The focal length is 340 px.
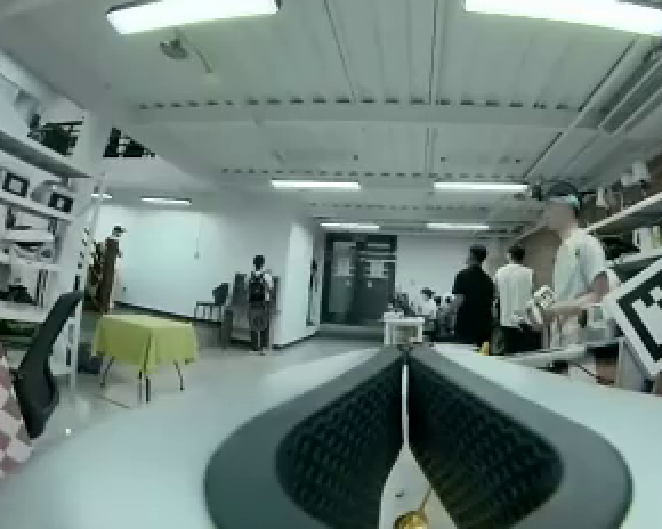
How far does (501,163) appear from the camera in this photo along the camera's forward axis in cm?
413.1

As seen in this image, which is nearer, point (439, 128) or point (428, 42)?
point (428, 42)

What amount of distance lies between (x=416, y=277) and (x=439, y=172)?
63.06 inches

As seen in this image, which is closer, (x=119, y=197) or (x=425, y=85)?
(x=425, y=85)

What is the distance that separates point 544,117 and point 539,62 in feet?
2.63

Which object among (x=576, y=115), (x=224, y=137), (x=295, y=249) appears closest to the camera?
(x=576, y=115)

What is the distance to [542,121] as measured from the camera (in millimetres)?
2791

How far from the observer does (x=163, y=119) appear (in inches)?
148.17

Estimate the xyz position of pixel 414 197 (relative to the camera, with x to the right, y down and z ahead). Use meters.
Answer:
(1.183, -0.952, 4.781)

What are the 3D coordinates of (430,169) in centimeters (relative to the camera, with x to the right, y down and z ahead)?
(140.3, -133.9, 464.7)

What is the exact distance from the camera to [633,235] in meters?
2.64

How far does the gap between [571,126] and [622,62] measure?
933mm

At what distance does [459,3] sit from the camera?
1751 millimetres

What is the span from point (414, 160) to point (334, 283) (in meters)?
2.23

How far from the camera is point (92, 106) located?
3.25 metres

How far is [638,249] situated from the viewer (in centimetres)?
270.2

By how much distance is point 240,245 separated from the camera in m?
5.39

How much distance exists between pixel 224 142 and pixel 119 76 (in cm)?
162.7

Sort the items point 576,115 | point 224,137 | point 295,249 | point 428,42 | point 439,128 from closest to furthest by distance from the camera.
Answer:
1. point 428,42
2. point 576,115
3. point 439,128
4. point 224,137
5. point 295,249

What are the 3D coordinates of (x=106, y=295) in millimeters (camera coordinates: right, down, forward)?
(-3989, 670, 5968)

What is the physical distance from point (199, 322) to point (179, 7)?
474.3cm

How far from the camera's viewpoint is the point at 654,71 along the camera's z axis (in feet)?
5.25

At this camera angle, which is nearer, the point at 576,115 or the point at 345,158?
the point at 576,115
